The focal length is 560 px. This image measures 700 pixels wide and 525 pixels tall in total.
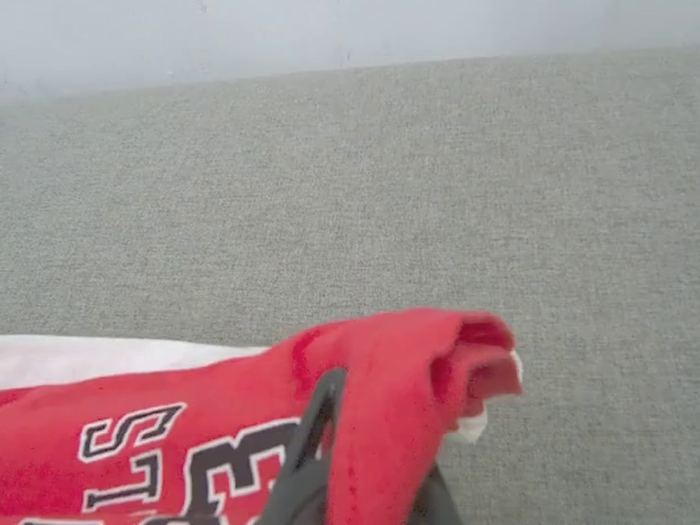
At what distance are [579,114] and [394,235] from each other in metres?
0.133

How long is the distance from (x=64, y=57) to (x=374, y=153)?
0.402m

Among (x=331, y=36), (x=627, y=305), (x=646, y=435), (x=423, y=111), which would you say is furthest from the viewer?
(x=331, y=36)

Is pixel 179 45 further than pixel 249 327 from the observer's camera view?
Yes

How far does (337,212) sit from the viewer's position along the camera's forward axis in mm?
298

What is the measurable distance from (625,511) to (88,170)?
13.59 inches

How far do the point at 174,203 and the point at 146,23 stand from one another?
291 millimetres

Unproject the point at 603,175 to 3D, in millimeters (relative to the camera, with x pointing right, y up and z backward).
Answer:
(127, 43, -289)

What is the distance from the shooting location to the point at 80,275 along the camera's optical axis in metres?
0.295

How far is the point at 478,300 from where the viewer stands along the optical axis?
246 mm

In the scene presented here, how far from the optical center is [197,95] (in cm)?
41.0

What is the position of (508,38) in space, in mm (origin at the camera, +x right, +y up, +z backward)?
(136, 189, -511)

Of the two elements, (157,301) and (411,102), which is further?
(411,102)

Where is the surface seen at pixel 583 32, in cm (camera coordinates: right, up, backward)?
(19.6, 19.1, -49.9)

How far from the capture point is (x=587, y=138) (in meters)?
0.309

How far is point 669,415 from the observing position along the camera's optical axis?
20.1 centimetres

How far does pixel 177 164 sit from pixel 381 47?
257 millimetres

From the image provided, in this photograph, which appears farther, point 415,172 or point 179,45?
point 179,45

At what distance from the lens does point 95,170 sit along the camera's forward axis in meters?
0.362

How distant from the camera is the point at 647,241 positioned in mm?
256

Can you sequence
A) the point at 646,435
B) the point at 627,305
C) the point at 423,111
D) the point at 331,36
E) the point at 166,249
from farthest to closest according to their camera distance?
the point at 331,36 > the point at 423,111 > the point at 166,249 > the point at 627,305 > the point at 646,435

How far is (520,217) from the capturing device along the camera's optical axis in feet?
0.906

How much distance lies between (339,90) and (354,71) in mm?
24
